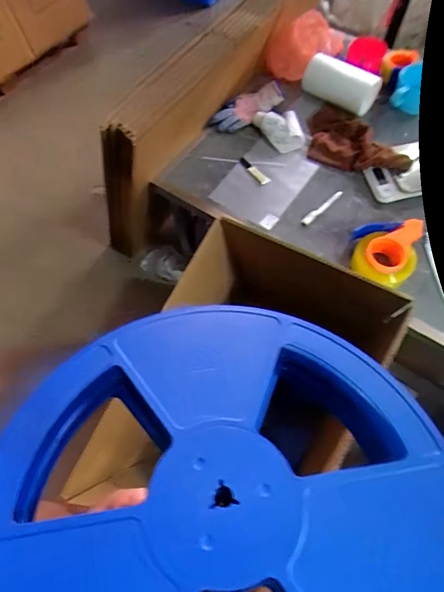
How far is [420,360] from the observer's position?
98.3 centimetres

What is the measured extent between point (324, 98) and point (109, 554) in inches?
41.07

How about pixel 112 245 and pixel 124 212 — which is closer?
pixel 124 212

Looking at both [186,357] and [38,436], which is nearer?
[38,436]

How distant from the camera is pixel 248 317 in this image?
1.177 ft

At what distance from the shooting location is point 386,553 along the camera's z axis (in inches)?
9.36

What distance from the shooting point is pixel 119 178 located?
37.63 inches

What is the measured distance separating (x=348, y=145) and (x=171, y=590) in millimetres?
972

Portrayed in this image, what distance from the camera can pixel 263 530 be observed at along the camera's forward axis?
0.812ft

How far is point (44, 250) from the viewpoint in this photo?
1.576 meters

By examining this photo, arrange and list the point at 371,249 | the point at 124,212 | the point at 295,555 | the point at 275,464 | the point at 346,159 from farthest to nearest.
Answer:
the point at 124,212
the point at 346,159
the point at 371,249
the point at 275,464
the point at 295,555

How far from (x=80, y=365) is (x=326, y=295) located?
1.664ft

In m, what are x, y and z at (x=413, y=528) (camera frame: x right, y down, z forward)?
(0.121, 0.146, 0.244)

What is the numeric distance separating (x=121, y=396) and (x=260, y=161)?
77.4cm

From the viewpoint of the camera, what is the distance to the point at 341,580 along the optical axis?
0.230 m

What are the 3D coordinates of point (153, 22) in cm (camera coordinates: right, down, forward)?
(-37.5, -149.5, 211.2)

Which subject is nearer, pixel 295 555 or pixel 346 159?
pixel 295 555

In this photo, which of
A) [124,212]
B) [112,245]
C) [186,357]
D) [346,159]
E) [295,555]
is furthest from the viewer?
[112,245]

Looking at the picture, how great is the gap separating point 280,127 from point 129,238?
0.556 m

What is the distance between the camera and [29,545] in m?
0.239

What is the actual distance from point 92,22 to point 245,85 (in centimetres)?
130.7

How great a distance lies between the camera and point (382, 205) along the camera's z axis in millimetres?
906

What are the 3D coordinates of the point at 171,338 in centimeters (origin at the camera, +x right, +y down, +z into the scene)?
(-4.6, 3.8, 34.8)
